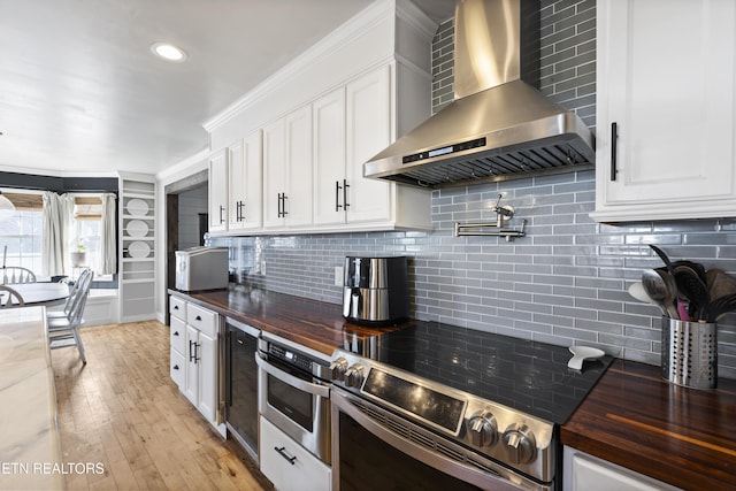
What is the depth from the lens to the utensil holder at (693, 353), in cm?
104.4
